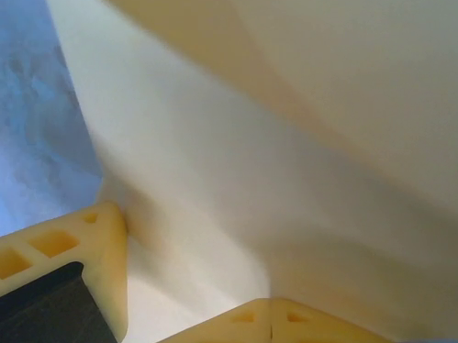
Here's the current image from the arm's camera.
Question: Relative to the gripper's current aim, how far over and up or down is the paper at (345, 140)?
Answer: Right by 0.013 meters and up by 0.049 meters.

Question: i need the depth for the paper at (345, 140)
Answer: 0.069 meters.

